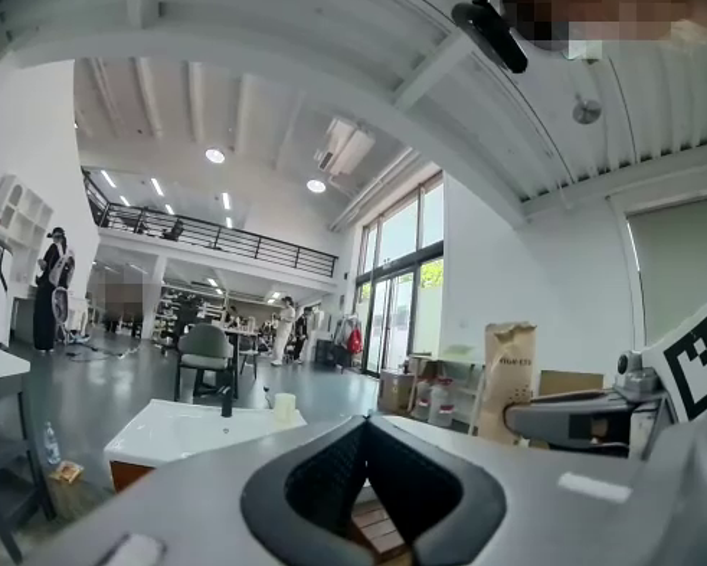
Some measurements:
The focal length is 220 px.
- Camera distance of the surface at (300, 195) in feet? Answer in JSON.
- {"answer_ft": 24.5}
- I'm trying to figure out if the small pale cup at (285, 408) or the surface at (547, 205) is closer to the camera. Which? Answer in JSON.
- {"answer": "small pale cup at (285, 408)"}
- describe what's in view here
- A wide-angle view over a dark gripper into a large white workshop-like space with a mezzanine, tall windows, a white sink, a green-grey chair, a brown paper bag and several people in the background.
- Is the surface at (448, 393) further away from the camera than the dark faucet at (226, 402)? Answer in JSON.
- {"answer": true}
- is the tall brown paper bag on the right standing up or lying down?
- standing upright
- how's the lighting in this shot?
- It's bright, with daylight from the tall windows plus ceiling lights.
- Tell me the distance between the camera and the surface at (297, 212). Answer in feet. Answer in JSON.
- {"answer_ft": 24.3}
